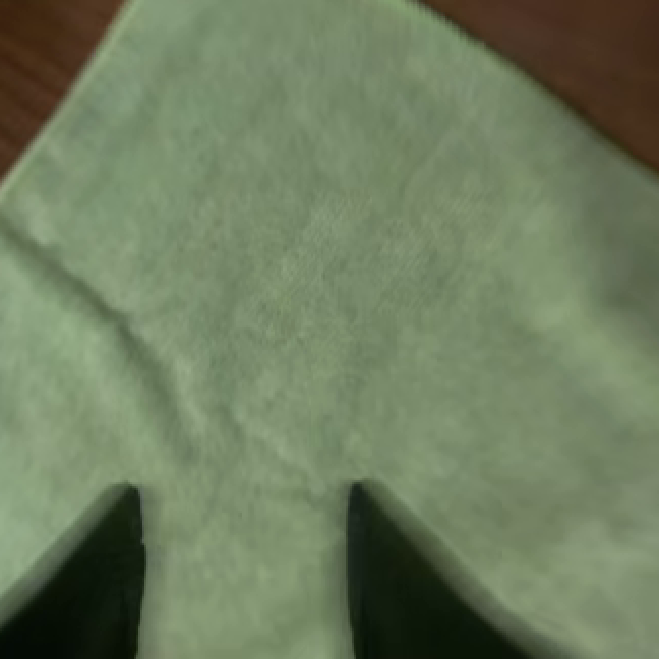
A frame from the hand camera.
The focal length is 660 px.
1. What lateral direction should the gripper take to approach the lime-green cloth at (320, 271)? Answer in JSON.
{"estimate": "right"}
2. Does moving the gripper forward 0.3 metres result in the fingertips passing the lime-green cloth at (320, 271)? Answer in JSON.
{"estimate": true}
